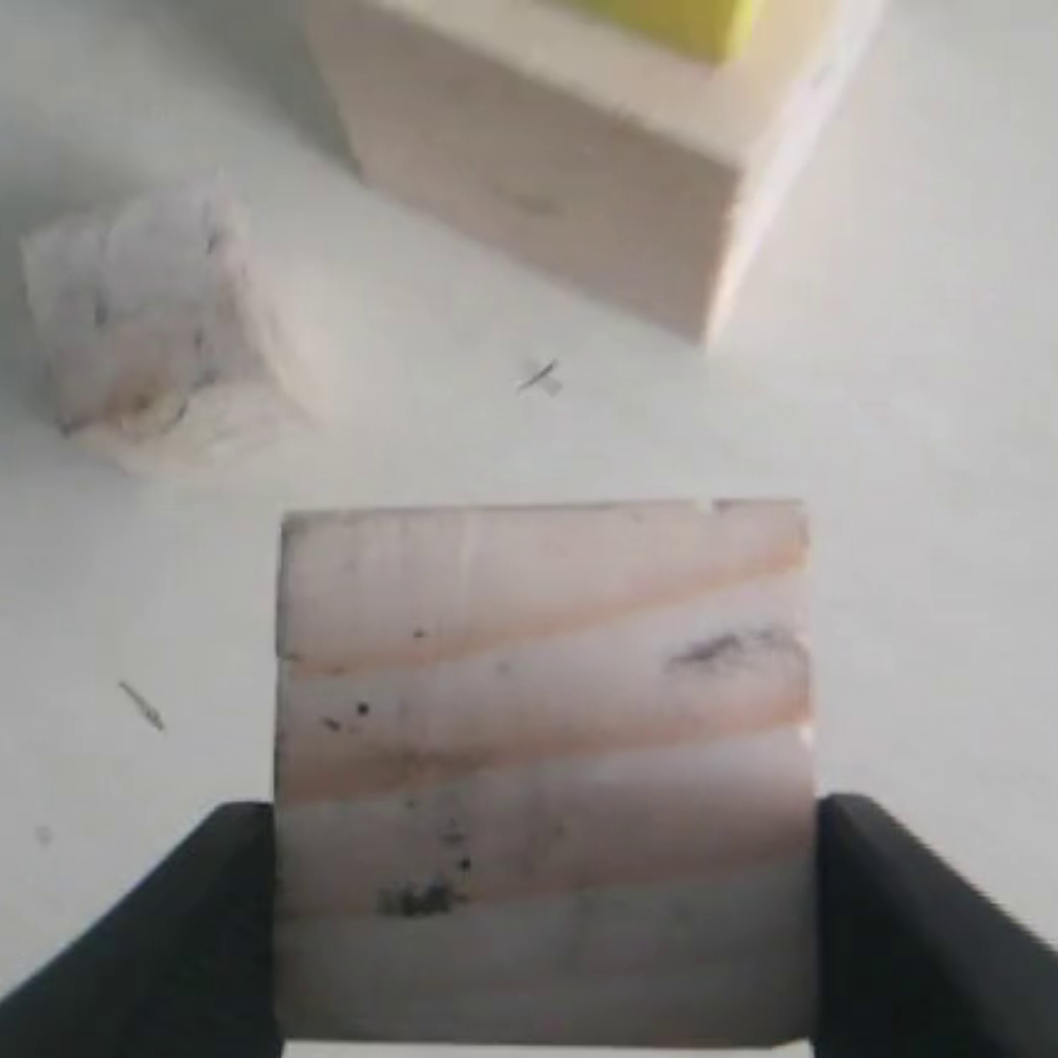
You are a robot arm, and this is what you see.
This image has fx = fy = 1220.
Q: In the camera image, which one lacks the other on its right side: the smallest cube located at 148,312 or the yellow cube located at 695,38?
A: The yellow cube.
Q: From the camera's spot, on which side of the smallest cube located at 148,312 should I tell someone to look for the yellow cube located at 695,38, left or right?
A: Right.
